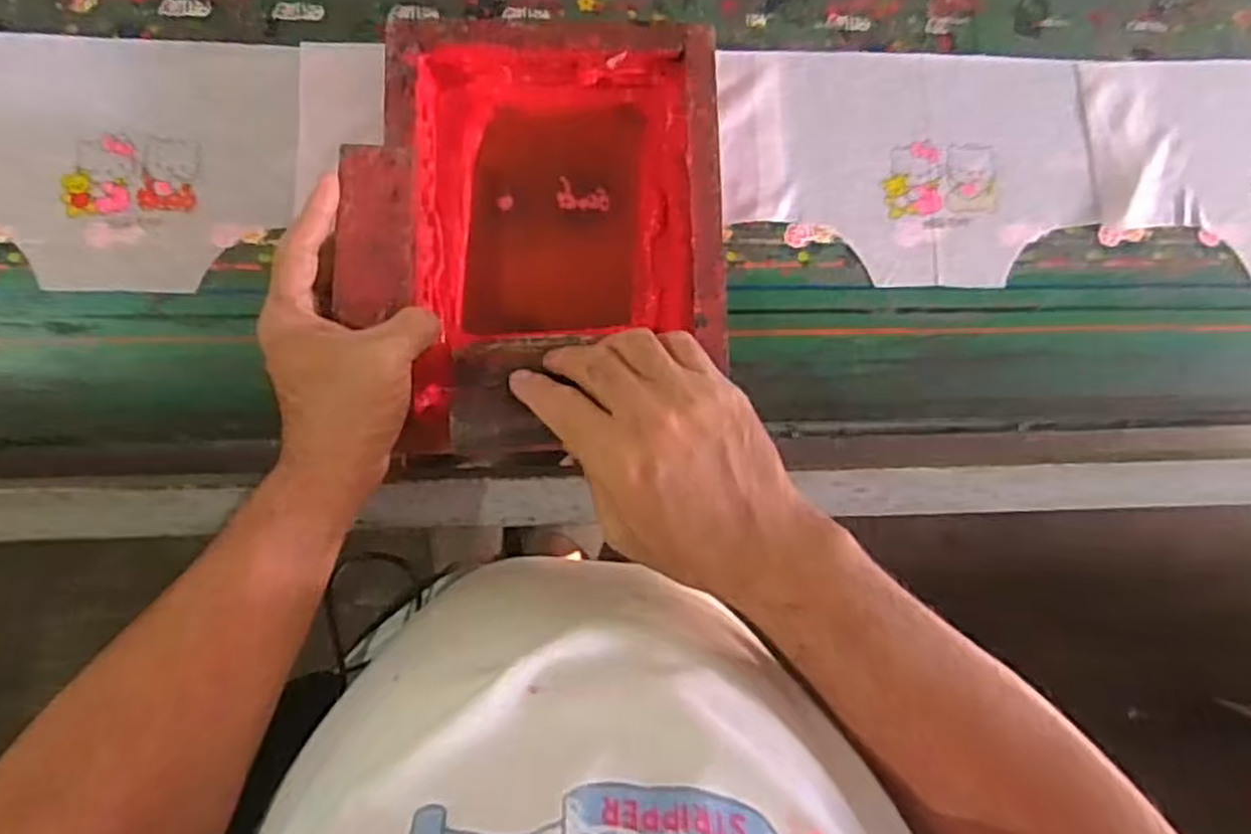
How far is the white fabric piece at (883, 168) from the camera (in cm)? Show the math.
Opposite edges: (722, 168), (1090, 173)
True span ≈ 25.4 cm
Apparent span = √((1090 − 722)² + (173 − 168)²) = 368 px
Focal length ≈ 800 px
Depth = focal length × true span / apparent span = 800 × 25.4 / 368 = 55.2 cm
